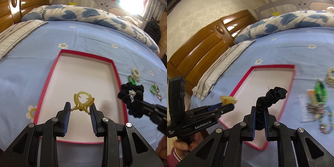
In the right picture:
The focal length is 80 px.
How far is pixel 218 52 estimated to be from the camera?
0.931 m

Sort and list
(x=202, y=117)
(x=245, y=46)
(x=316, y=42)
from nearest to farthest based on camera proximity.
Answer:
(x=202, y=117)
(x=316, y=42)
(x=245, y=46)

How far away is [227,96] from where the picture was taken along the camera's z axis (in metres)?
0.201

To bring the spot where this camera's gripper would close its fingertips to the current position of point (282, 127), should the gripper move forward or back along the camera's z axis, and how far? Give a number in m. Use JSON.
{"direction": "back", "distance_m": 0.062}

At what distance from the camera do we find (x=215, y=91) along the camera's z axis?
1.548 feet

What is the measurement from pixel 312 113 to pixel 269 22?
0.927 meters

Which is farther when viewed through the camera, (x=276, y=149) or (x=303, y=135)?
(x=276, y=149)

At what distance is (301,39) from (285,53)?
0.215 metres

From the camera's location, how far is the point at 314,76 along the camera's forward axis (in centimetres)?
20.1

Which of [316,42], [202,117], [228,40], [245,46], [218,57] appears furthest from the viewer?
[228,40]

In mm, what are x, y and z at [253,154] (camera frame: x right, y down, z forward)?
(0, 178, 142)

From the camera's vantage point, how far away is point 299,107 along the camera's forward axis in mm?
172

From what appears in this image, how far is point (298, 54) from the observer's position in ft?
1.033

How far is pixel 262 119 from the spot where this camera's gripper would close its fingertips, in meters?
0.021

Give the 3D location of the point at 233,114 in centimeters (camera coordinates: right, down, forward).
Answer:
(-6.4, 11.1, 27.1)

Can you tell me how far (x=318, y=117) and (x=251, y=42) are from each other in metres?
0.835

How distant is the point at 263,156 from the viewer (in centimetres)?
12.7

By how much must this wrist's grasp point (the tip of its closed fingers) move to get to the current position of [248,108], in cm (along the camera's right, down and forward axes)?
(-2.3, 4.0, 13.1)

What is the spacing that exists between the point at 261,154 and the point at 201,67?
989 millimetres

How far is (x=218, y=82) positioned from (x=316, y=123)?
22.89 inches

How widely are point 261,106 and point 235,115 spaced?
18.0 cm

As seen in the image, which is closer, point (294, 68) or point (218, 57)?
point (294, 68)

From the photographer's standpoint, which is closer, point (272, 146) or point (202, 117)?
point (202, 117)

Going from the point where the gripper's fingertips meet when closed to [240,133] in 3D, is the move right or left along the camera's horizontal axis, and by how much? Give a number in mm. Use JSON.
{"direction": "left", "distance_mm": 25}

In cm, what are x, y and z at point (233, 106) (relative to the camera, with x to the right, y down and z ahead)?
(-4.5, 5.7, 19.3)

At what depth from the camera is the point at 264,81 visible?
0.310m

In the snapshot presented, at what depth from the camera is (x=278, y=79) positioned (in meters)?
0.279
